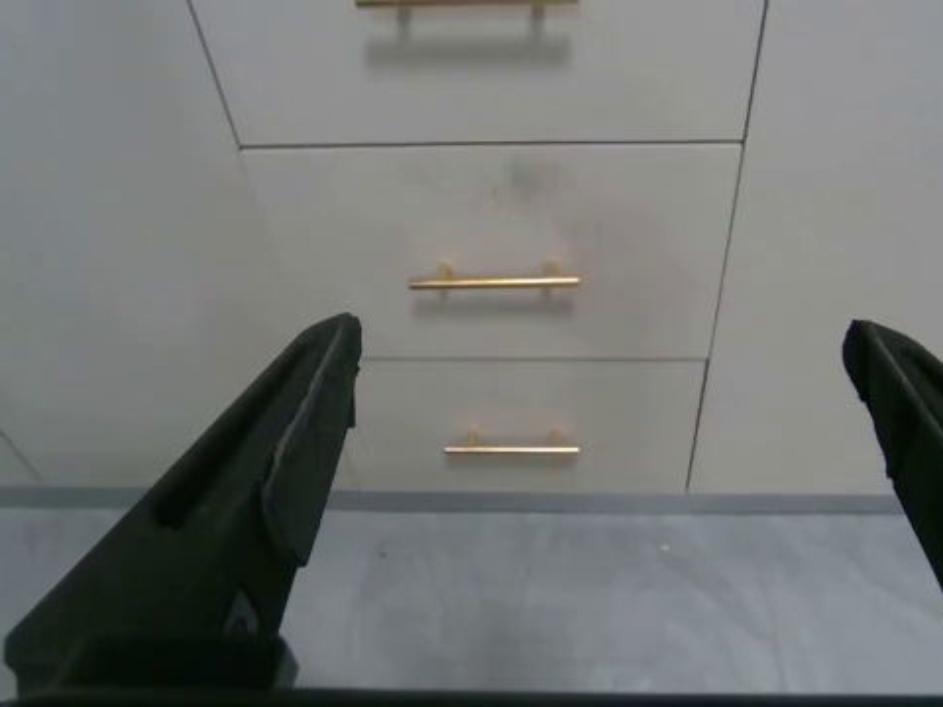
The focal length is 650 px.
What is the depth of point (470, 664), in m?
0.73
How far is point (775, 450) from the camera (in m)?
0.81
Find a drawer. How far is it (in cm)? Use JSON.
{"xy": [598, 69], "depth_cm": 49.8}
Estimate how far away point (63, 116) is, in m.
0.52
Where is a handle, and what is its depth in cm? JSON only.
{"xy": [551, 281], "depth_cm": 60.8}
